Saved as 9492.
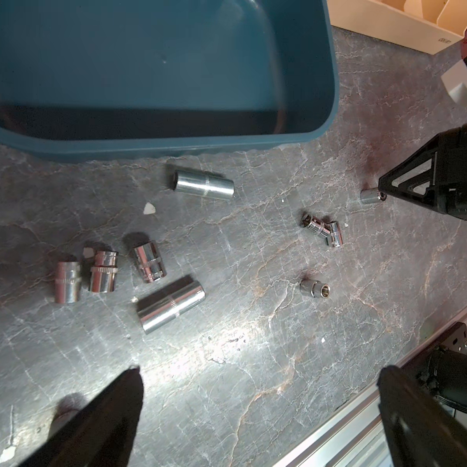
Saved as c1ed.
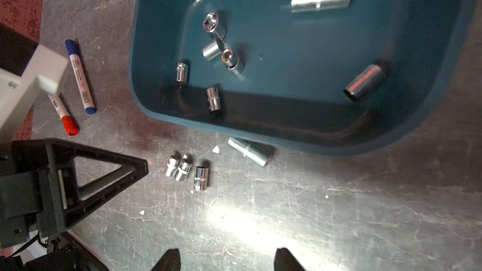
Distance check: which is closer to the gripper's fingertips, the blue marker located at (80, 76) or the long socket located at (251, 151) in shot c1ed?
The long socket
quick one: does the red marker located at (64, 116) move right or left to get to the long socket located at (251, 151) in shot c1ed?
Right
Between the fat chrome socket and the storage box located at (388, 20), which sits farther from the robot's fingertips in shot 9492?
The storage box
